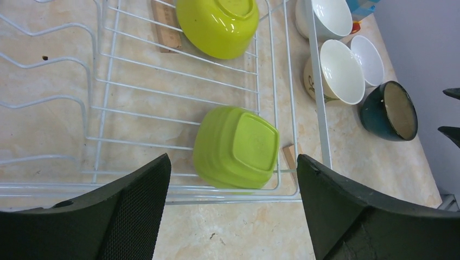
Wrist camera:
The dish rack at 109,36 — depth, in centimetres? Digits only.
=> 27.3
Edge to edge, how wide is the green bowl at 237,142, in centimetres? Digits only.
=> 9.2
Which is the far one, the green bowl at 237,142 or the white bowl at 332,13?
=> white bowl
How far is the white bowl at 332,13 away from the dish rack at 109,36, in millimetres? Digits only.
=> 410
